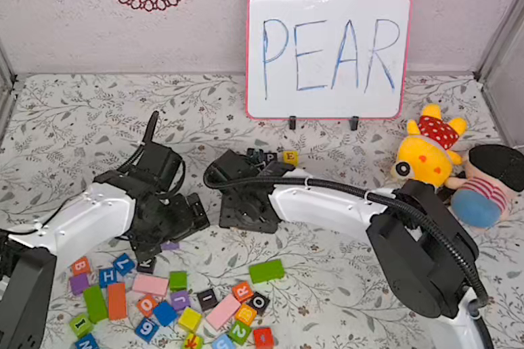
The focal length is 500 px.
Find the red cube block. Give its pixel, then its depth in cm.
(264, 339), 82.2 cm
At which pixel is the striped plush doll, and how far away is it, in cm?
(494, 172), 95.3 cm
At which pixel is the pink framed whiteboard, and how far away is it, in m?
(311, 55), 1.086 m
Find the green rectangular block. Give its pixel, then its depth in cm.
(269, 270), 92.0 cm
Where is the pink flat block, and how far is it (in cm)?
(154, 284), 91.1 cm
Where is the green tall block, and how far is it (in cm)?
(95, 301), 87.8 cm
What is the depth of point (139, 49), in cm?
122.3
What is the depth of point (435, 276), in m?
0.540
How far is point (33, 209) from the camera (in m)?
1.006
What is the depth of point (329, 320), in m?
0.869
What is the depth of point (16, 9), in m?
1.123
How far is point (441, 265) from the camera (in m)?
0.548
